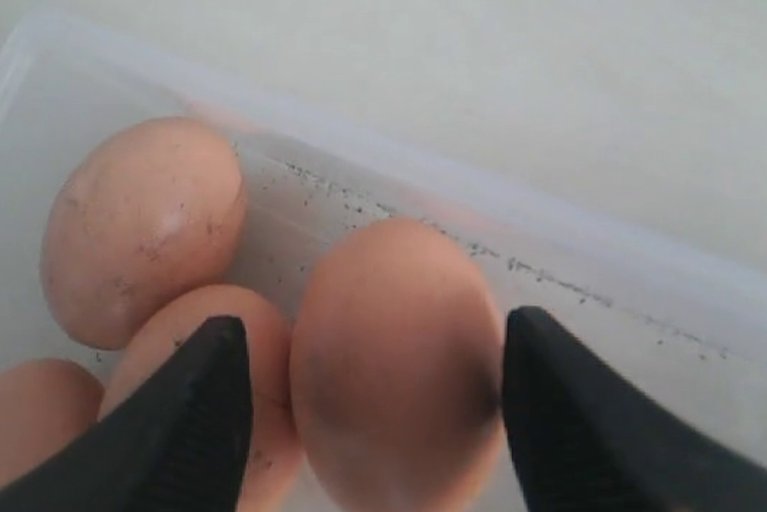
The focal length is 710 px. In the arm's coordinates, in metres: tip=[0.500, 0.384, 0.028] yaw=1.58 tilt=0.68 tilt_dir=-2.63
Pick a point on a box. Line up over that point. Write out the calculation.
Box: at (724, 342)
Where the gripper would land: (376, 366)
Error right in the image: about 0.059 m
Error up in the image: about 0.005 m
Image right, in the arm's axes = (cos(yaw), sin(yaw)) = (cos(1.58), sin(1.58)) = (-0.009, 1.000)
Image up, in the arm's axes = (-sin(yaw), cos(yaw)) = (-1.000, -0.009)
Move = error right * image right + error up * image up = 0.059 * (-0.009, 1.000) + 0.005 * (-1.000, -0.009) = (-0.006, 0.059) m
Goal = tip + move = (0.500, 0.384) + (-0.006, 0.059) = (0.494, 0.443) m
Length of the move = sqrt((-0.006)^2 + 0.059^2) = 0.059 m
Lined up to begin with (within 0.02 m)? 0.059 >= 0.02, so no
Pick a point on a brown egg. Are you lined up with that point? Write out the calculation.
Brown egg: at (144, 222)
Where the gripper would land: (376, 366)
Error right in the image: about -0.059 m
Error up in the image: about 0.029 m
Image right, in the arm's axes = (cos(yaw), sin(yaw)) = (cos(1.58), sin(1.58)) = (-0.009, 1.000)
Image up, in the arm's axes = (-sin(yaw), cos(yaw)) = (-1.000, -0.009)
Move = error right * image right + error up * image up = -0.059 * (-0.009, 1.000) + 0.029 * (-1.000, -0.009) = (-0.028, -0.059) m
Goal = tip + move = (0.500, 0.384) + (-0.028, -0.059) = (0.472, 0.325) m
Length of the move = sqrt((-0.028)^2 + (-0.059)^2) = 0.065 m
Lined up (within 0.02 m)? 0.065 >= 0.02, so no
